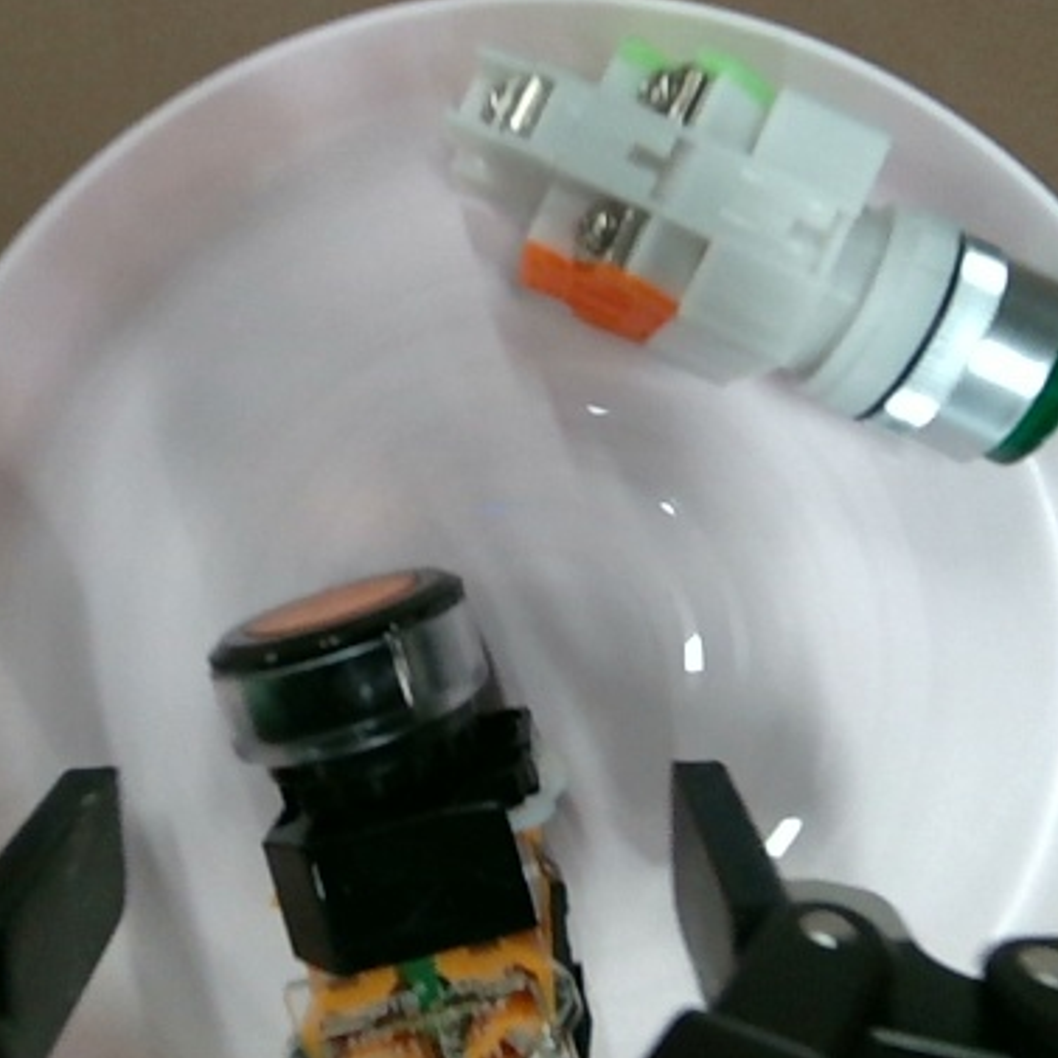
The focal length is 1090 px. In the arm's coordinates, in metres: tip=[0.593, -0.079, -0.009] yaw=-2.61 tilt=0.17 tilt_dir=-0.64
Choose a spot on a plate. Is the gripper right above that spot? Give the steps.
Plate: at (251, 374)
Where the gripper would land: (395, 795)
Offset right in the picture ~ -0.019 m
Offset up in the picture ~ 0.063 m
Picture right, in the arm's axes = (cos(yaw), sin(yaw)) = (cos(-2.61), sin(-2.61)) = (-0.862, -0.507)
Picture up, in the arm's axes = (-sin(yaw), cos(yaw)) = (0.507, -0.862)
Move = offset right * picture right + offset up * picture up = -0.019 * (-0.862, -0.507) + 0.063 * (0.507, -0.862) = (0.048, -0.045) m
Target = tip + move = (0.593, -0.079) + (0.048, -0.045) = (0.641, -0.124) m
Distance to move = sqrt(0.048**2 + (-0.045)**2) = 0.066 m
Lined up (within 0.02 m)? 0.066 >= 0.02, so no
